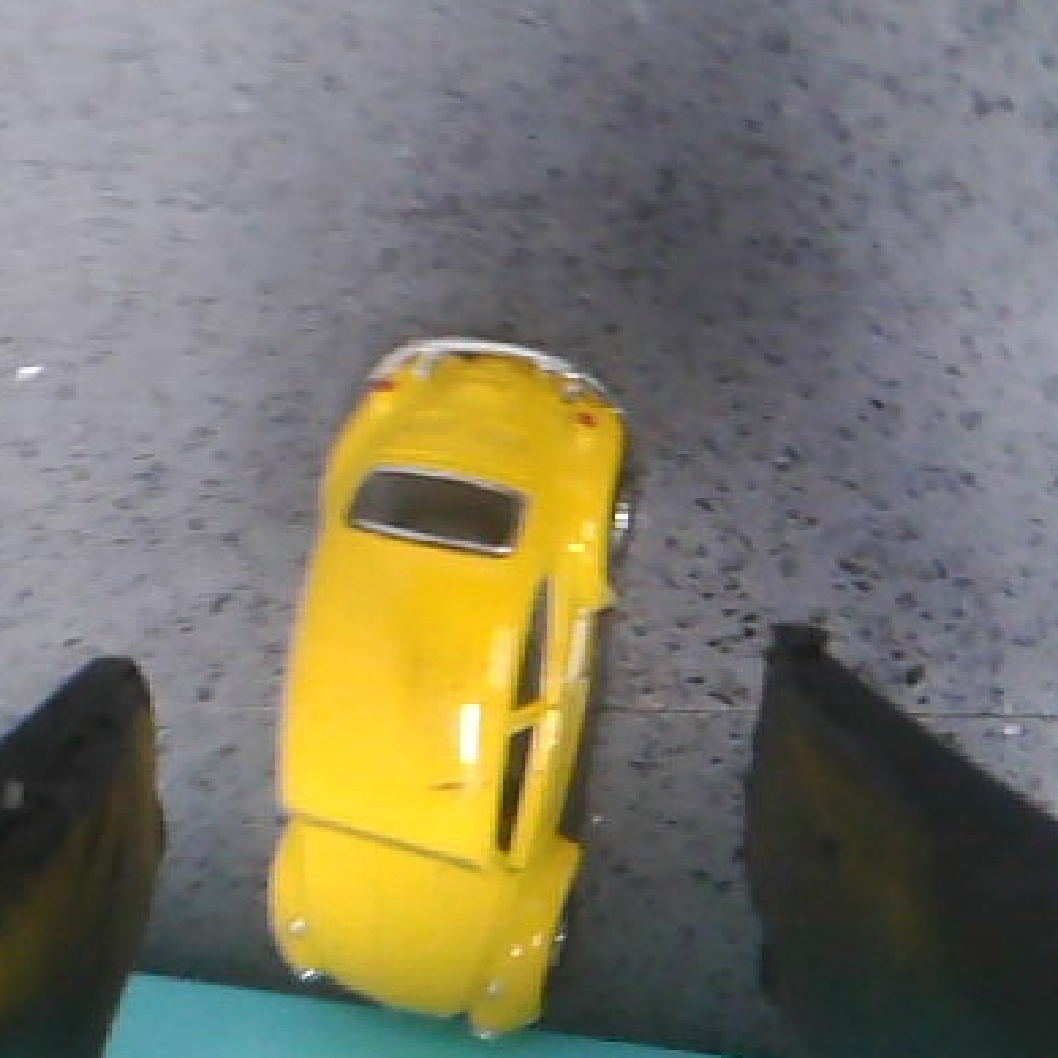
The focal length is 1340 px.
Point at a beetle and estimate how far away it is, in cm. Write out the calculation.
Pixel: (444, 681)
Edges: (400, 1006), (493, 344)
Apparent span = √((493 - 400)² + (1006 - 344)²) = 669 px
Physical span ≈ 9.9 cm
Depth = focal length × physical span / apparent span = 1340 × 9.9 / 669 = 19.8 cm
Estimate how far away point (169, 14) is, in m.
0.23
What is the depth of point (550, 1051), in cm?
20.7
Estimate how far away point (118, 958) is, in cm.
9.6
